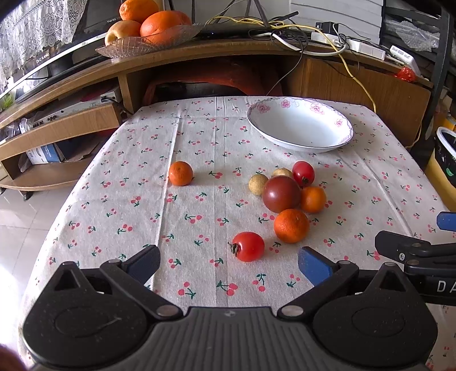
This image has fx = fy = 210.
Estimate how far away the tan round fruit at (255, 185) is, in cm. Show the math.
Physical span ≈ 2.5 cm
Edge pixels: (252, 193), (261, 173)
Span in the image = sqrt((261 - 252)^2 + (193 - 173)^2) = 22 px
Distance from the camera = focal length * physical span / span in the image = 210 * 2.5 / 22 = 23.9 cm
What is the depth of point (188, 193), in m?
0.254
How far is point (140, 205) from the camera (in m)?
0.241
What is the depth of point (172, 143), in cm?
33.1
